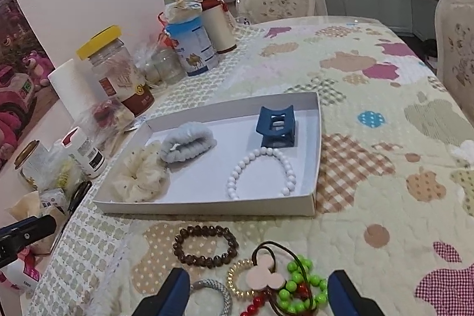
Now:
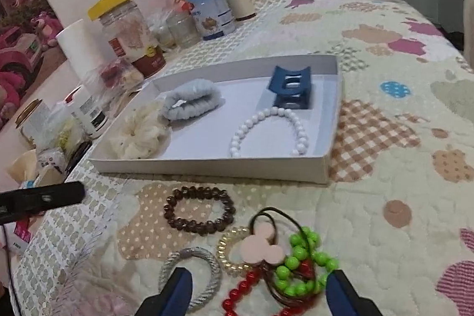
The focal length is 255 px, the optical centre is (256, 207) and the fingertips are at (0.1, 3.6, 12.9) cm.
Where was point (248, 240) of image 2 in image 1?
[252, 270]
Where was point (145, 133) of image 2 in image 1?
[147, 176]
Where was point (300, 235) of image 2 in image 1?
[296, 262]
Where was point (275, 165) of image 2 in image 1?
[269, 204]
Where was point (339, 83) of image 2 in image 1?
[320, 119]
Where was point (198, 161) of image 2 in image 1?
[200, 203]
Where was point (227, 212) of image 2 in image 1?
[231, 247]
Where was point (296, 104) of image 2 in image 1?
[282, 143]
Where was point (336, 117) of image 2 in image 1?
[319, 154]
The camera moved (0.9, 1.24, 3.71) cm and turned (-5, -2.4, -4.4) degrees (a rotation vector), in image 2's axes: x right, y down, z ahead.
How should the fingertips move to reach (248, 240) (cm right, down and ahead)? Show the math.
Same point in image 1: (252, 270)
Lens distortion: small
With the camera's turn undone = (252, 270) rotated by (5, 2.4, 4.4) degrees = (259, 247)
Shift in x = 259 - 248 = 11 px
Pixels from centre = 259 - 256 = 3 px
Depth = (focal length × move right - pixels from centre × move ahead) / shift = (255 × 0.9 - 3 × 3.71) / 11 = (229.5 - 11.13) / 11 = 218.37 / 11 = 19.9 cm
Right of the camera = (x - centre x) × depth / focal length = (248 - 256) × 19.9 / 255 = -0.6 cm
Down from the camera = (y - centre y) × depth / focal length = (240 - 207) × 19.9 / 255 = 2.6 cm
From the fingertips = (right, down, depth) - fingertips = (-0.6, 2.6, 19.9) - (0.1, 3.6, 12.9) = (-0.7, -1.0, 7.0) cm
Would the fingertips close on that exact spot? no
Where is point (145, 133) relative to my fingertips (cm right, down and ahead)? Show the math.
Same point in image 1: (147, 176)
Lens distortion: too large to triangulate
Estimated depth ≈ 30.1 cm
Right of the camera ≈ -14.4 cm
Down from the camera ≈ -9.7 cm
From the fingertips = (right, down, depth) - fingertips = (-14.4, -9.7, 30.1) - (0.1, 3.6, 12.9) = (-14.5, -13.3, 17.2) cm
Would the fingertips close on that exact spot? no
